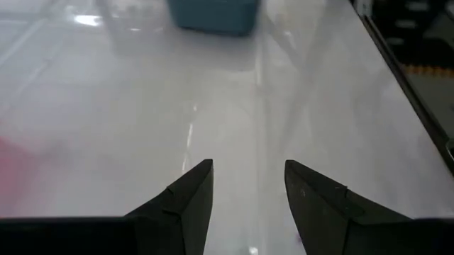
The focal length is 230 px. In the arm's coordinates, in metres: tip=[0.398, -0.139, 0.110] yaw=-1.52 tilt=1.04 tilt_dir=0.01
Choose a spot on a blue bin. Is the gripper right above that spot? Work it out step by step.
Blue bin: at (211, 16)
Spot straight below the gripper: (232, 233)
Error right in the picture: about -0.033 m
Error up in the picture: about 0.286 m
Picture right, in the arm's axes = (cos(yaw), sin(yaw)) = (cos(-1.52), sin(-1.52)) = (0.051, -0.999)
Picture up, in the arm's axes = (-sin(yaw), cos(yaw)) = (0.999, 0.051)
Move = error right * picture right + error up * picture up = -0.033 * (0.051, -0.999) + 0.286 * (0.999, 0.051) = (0.284, 0.048) m
New position = tip + move = (0.398, -0.139) + (0.284, 0.048) = (0.682, -0.091) m
Length of the move = sqrt(0.284^2 + 0.048^2) = 0.288 m
Lined up (within 0.02 m)? 0.288 >= 0.02, so no
